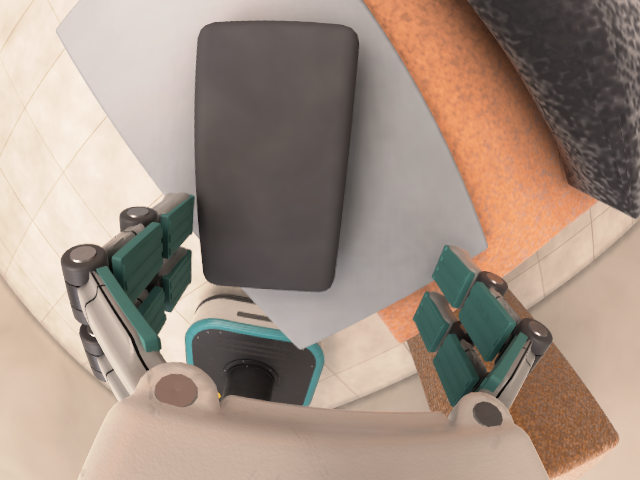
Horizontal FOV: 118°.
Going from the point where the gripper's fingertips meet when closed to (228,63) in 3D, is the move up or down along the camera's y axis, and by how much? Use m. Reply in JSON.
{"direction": "up", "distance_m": 0.083}

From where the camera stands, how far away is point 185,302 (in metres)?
1.079

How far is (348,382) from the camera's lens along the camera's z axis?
1289mm

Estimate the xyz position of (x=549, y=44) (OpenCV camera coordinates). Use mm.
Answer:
(100, -85, 90)

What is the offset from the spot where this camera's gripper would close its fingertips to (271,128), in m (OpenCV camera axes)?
(-0.017, -0.057, -0.027)

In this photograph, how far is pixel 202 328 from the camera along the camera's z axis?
88.1cm

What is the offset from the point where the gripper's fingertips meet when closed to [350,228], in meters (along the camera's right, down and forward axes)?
(0.020, -0.018, 0.025)

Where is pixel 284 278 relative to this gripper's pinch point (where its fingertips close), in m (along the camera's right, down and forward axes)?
(-0.015, 0.007, 0.003)

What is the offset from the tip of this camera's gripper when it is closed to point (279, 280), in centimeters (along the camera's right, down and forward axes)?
(-1.8, 0.8, 0.4)

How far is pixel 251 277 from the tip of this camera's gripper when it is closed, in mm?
32

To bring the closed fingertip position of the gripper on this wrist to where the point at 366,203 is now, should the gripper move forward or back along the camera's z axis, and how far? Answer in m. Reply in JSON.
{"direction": "forward", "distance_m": 0.019}

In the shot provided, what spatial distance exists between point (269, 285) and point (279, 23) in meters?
0.121

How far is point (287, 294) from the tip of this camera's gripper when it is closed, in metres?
0.052

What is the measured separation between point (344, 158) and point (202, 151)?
0.202 ft

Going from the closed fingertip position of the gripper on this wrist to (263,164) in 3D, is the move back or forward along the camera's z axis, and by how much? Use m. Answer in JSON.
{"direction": "back", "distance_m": 0.021}

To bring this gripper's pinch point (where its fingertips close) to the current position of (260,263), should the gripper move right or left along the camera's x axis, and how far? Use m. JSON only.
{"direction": "left", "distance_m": 0.026}

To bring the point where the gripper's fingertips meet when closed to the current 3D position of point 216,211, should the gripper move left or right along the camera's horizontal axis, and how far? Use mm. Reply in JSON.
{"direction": "left", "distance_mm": 45}

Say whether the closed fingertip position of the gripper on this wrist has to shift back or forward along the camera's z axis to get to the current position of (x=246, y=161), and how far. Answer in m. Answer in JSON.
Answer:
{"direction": "back", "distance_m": 0.022}

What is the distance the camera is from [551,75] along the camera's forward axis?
101mm
